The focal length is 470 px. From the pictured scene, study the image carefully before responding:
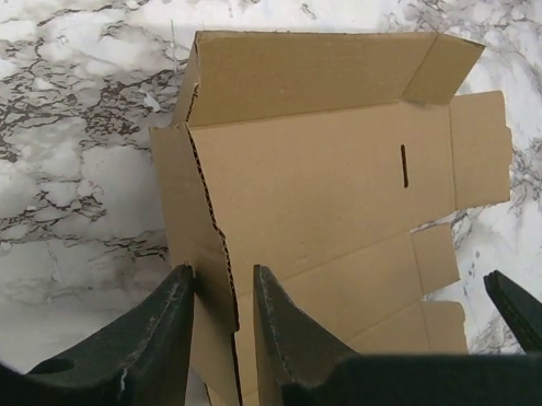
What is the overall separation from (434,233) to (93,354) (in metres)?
0.305

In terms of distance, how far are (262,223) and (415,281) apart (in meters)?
0.138

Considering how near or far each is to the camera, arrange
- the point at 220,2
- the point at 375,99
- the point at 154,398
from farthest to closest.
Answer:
the point at 375,99 → the point at 220,2 → the point at 154,398

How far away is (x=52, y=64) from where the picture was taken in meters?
0.195

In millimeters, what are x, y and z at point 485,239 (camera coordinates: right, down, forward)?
(179, 31, 404)

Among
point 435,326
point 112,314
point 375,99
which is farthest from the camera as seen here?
point 435,326

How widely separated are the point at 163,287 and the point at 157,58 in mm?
142

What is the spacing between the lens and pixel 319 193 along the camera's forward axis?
10.93 inches

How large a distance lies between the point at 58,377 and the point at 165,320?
33 millimetres

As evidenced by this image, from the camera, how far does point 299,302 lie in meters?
0.266

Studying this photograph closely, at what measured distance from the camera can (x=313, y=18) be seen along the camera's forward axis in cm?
29.7

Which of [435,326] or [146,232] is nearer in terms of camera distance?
[146,232]

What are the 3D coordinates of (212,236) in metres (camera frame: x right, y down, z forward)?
(-0.018, 0.011, 0.145)

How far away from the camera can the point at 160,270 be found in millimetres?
218

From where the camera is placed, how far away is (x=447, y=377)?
34mm

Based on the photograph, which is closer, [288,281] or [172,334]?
[172,334]

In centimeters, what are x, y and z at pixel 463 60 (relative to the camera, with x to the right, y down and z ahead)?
(12.3, -9.1, 31.1)

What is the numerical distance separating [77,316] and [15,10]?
0.420 feet

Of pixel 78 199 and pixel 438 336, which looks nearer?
pixel 78 199

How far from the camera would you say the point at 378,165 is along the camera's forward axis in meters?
0.309

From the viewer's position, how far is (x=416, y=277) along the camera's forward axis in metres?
0.332

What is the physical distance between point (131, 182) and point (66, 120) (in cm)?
3.8

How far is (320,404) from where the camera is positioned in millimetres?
43
